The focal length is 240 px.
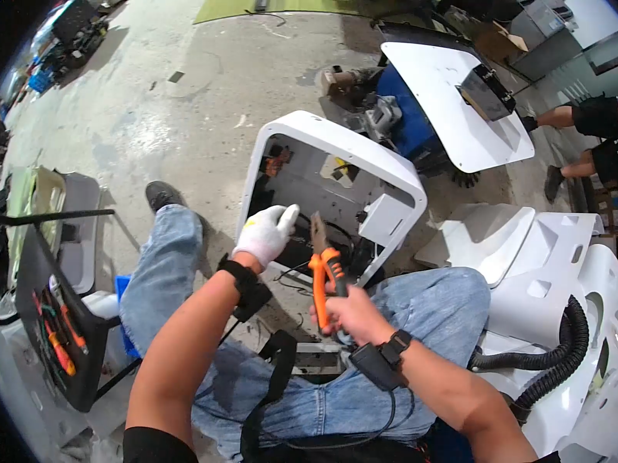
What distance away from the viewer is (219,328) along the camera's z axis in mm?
282

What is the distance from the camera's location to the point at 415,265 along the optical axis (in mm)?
782

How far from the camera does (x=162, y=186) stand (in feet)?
2.164

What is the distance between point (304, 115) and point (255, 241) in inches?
12.79

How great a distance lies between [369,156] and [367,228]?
16.5 cm

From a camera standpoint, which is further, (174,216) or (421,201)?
(174,216)

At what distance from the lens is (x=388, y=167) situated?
16.68 inches

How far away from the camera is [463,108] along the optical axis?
38.3 centimetres

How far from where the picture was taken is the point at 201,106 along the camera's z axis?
754 mm

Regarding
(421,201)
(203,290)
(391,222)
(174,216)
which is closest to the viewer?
(203,290)

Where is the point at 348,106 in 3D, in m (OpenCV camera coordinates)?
(0.107, -0.368, 0.621)

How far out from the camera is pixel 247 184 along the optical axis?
0.497 m

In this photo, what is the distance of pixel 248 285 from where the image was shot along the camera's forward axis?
0.320m

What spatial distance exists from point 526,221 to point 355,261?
0.552 metres

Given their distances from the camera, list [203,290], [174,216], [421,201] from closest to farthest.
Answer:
[203,290]
[421,201]
[174,216]

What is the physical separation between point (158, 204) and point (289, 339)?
56.2 cm

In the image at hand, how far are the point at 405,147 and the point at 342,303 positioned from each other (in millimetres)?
469

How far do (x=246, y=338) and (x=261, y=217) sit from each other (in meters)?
0.532

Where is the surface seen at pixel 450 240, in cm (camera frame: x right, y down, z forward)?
(44.0, 2.4, 65.4)

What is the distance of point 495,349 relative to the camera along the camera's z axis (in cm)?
41.4

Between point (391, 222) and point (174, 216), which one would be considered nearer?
point (391, 222)

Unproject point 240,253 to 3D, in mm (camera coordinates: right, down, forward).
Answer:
(-99, 31, 336)
